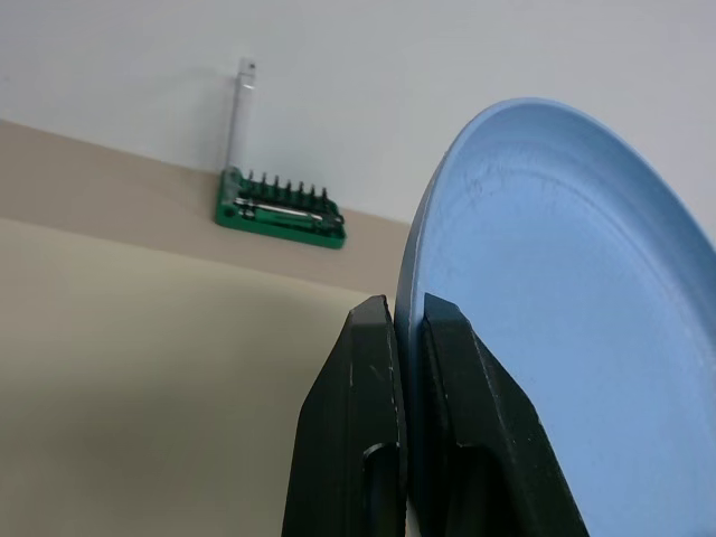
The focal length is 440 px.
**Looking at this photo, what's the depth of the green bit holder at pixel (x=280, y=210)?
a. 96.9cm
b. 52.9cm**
b

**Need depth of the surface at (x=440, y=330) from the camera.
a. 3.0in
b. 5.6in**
a

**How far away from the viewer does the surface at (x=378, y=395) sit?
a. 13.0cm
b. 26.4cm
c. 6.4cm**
c

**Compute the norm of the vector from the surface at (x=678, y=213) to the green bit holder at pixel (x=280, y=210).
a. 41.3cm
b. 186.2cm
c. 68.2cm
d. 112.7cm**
a

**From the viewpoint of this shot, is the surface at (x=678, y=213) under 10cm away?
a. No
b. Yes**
a

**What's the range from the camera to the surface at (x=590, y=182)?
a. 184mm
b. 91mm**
a

